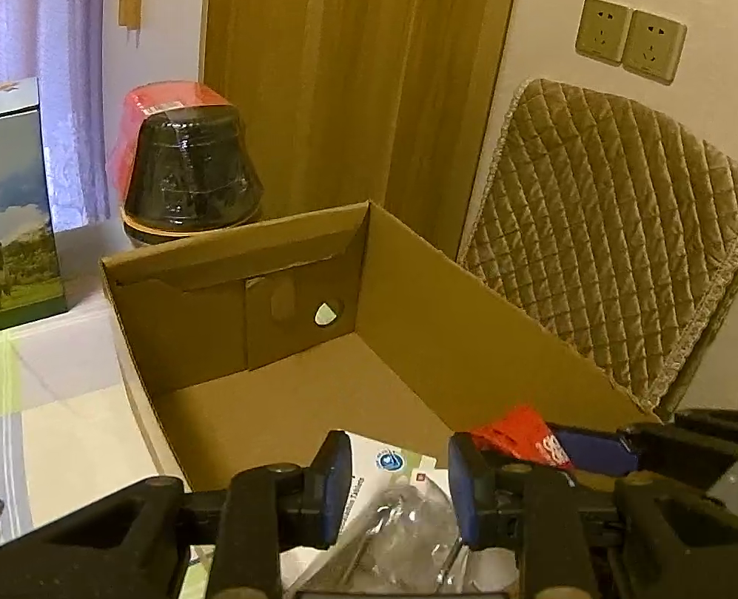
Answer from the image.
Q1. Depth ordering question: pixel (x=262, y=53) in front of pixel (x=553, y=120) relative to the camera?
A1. Yes.

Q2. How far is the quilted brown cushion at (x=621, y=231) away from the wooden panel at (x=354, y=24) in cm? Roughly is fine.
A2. 45

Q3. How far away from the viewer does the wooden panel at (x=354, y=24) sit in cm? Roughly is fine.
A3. 67

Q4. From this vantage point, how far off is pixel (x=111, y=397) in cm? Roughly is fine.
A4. 40

